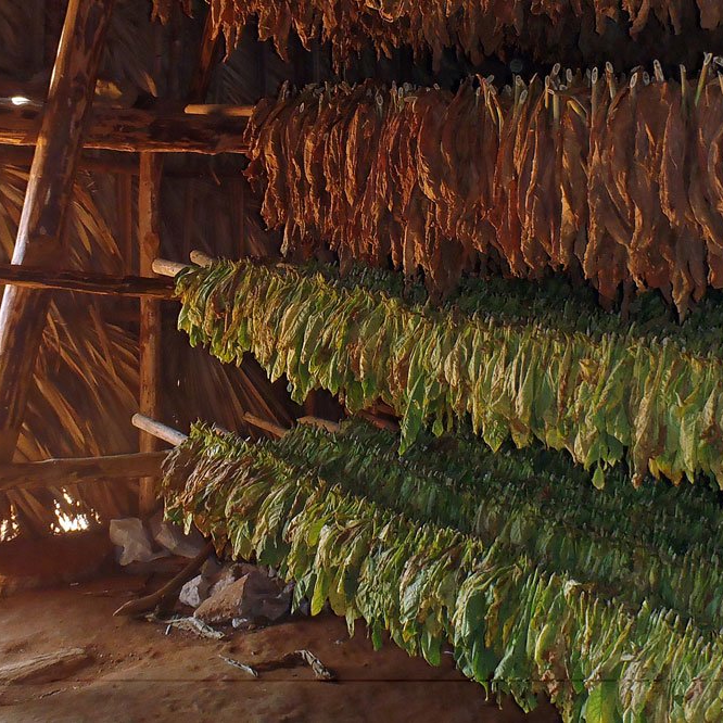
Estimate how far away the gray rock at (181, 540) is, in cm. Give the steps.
Edges: (149, 523), (206, 546)
Real size ≈ 36.1 cm
Size in pixels = √((206 − 149)² + (546 − 523)²) = 61 px
Focal length ≈ 910 px
Depth = focal length × real size ÷ size in pixels = 910 × 36.1 ÷ 61 = 538.5 cm
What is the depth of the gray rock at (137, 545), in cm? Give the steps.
Edges: (109, 521), (166, 554)
Real size ≈ 37.9 cm
Size in pixels = √((166 − 109)² + (554 − 521)²) = 66 px
Depth = focal length × real size ÷ size in pixels = 910 × 37.9 ÷ 66 = 522.6 cm
